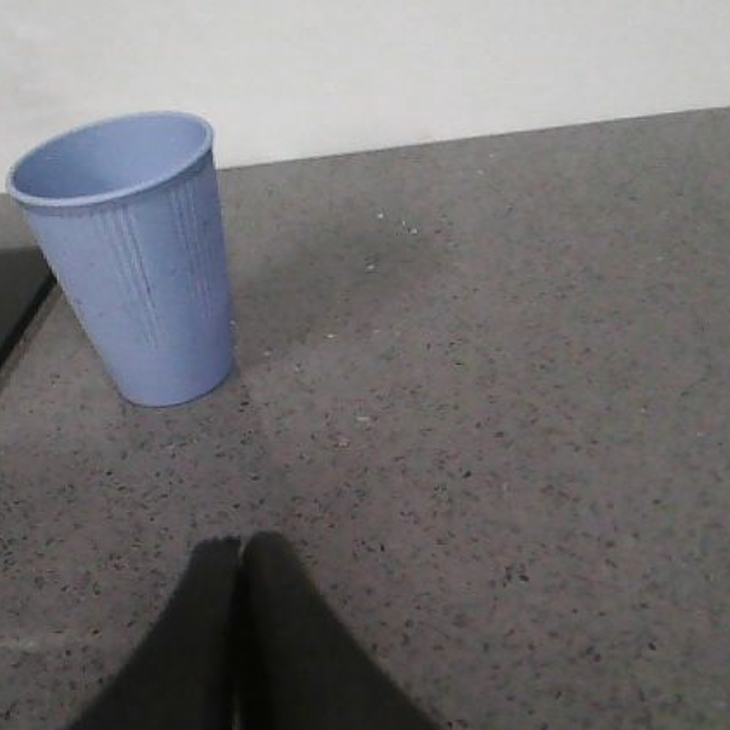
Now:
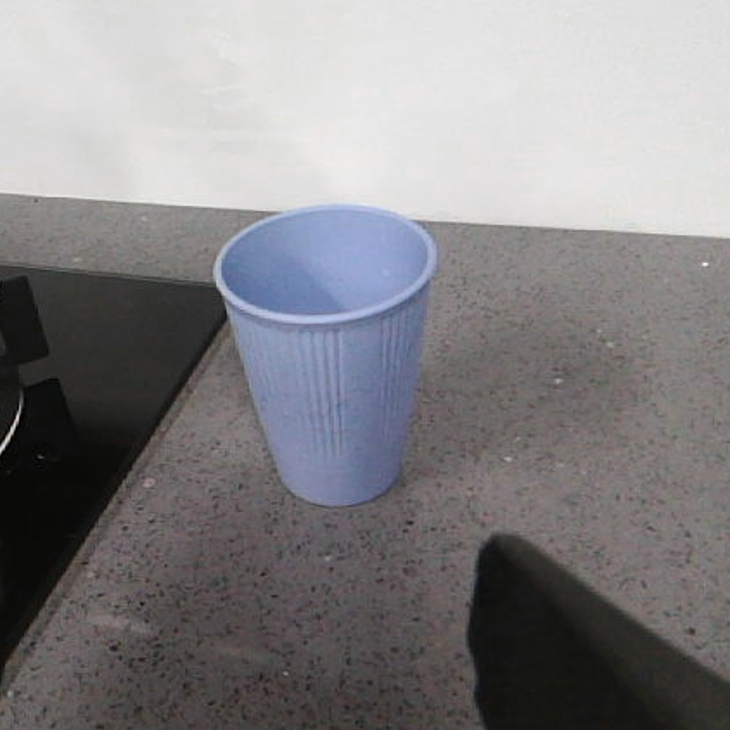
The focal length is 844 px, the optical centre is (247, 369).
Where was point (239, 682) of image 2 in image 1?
[91, 565]
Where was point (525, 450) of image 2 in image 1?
[344, 326]
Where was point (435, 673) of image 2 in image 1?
[272, 517]
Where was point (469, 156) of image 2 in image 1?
[269, 94]
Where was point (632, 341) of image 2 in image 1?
[433, 225]
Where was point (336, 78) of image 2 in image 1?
[130, 37]
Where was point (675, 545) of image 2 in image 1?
[481, 372]
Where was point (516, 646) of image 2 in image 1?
on the gripper
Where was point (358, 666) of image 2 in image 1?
[202, 527]
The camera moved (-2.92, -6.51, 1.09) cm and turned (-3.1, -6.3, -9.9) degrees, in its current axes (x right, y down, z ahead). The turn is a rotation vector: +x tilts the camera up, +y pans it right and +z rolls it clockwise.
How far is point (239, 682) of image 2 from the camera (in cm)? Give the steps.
Same point in image 1: (91, 565)
Lens distortion: small
Without the rotation = (91, 565) rotated by (3.1, 6.3, 9.9) degrees = (160, 494)
Parallax in y = 494 - 682 = -188 px
Pixels from centre = 494 - 369 = 125 px
Depth = (focal length × move down - pixels from centre × move ahead) / parallax = (844 × (-6.51) - 125 × 1.09) / (-188) = (-5494.44 - 136.25) / (-188) = -5630.69 / (-188) = 30.0 cm
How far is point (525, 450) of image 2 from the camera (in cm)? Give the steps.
Same point in image 1: (344, 326)
Lens distortion: small
Without the rotation = (344, 326) rotated by (3.1, 6.3, 9.9) degrees = (450, 305)
Parallax in y = 305 - 450 = -145 px
Pixels from centre = 305 - 369 = -64 px
Depth = (focal length × move down - pixels from centre × move ahead) / parallax = (844 × (-6.51) - (-64) × 1.09) / (-145) = (-5494.44 - (-69.76)) / (-145) = -5424.68 / (-145) = 37.4 cm
